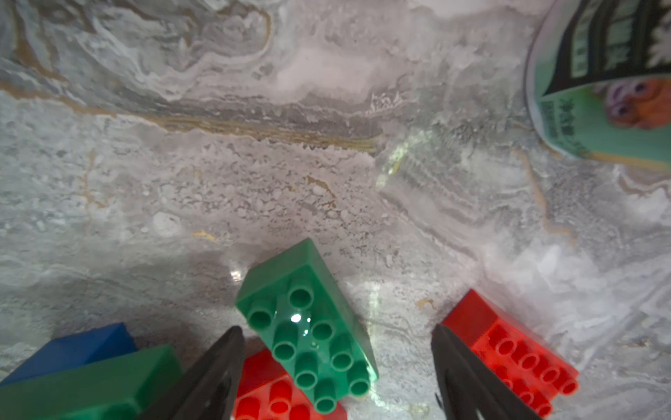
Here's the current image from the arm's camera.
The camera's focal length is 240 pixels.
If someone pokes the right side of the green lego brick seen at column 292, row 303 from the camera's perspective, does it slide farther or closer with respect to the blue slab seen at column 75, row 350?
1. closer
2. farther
1.
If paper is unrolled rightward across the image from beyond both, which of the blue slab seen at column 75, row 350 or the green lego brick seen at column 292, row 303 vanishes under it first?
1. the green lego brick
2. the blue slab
2.
